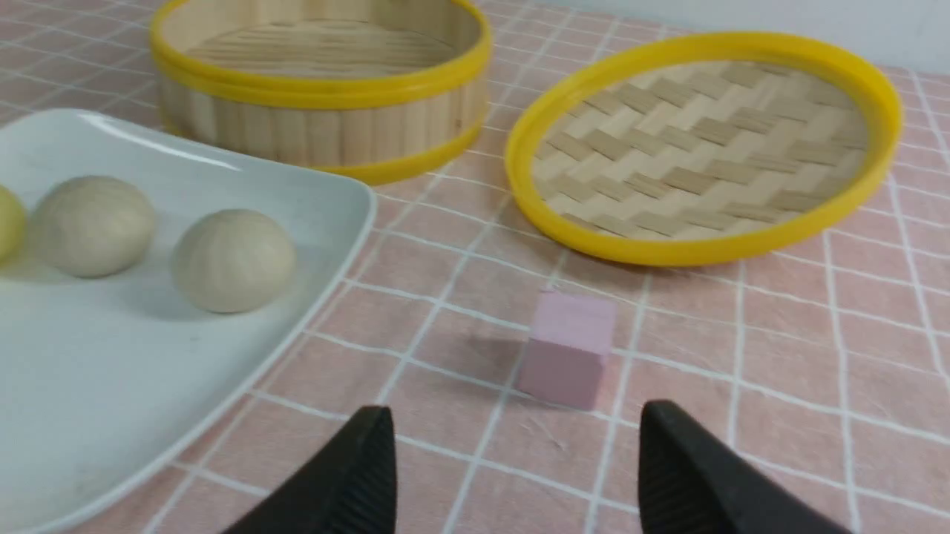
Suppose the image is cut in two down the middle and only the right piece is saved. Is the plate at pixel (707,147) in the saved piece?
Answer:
yes
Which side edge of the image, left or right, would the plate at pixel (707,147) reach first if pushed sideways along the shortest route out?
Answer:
right
